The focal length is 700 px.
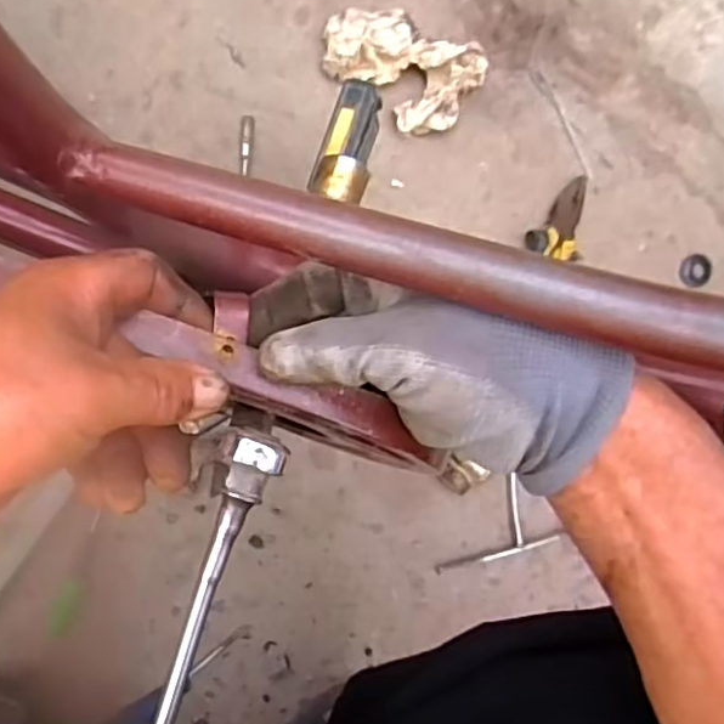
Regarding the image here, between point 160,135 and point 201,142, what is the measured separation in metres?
0.039

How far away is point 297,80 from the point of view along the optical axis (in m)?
0.720

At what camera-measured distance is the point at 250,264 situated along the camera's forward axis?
1.111 ft

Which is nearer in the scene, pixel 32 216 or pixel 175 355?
pixel 175 355

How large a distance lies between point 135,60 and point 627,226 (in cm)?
52.0

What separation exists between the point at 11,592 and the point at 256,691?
0.893 feet

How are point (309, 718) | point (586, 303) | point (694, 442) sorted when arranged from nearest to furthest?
point (586, 303) → point (694, 442) → point (309, 718)

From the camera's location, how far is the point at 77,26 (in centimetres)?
66.6

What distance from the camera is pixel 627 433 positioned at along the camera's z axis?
10.55 inches

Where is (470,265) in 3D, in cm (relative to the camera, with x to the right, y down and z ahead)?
(3.1, -2.8, 25.0)

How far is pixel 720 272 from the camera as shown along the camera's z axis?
2.817 feet

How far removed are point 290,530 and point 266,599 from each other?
0.077 m

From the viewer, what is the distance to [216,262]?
330 millimetres

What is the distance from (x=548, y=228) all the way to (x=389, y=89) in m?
0.207

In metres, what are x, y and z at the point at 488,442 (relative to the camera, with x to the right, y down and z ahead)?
(0.043, 0.033, 0.273)

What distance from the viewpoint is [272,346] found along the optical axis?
0.929 ft

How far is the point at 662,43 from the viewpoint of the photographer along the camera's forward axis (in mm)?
825

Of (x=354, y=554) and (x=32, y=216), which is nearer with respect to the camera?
(x=32, y=216)

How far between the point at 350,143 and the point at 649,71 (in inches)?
15.81

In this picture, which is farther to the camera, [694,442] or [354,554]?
[354,554]

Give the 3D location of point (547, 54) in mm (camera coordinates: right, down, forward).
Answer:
(165, -291, 803)

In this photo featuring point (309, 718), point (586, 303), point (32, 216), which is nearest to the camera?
point (586, 303)

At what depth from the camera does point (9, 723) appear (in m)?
0.582
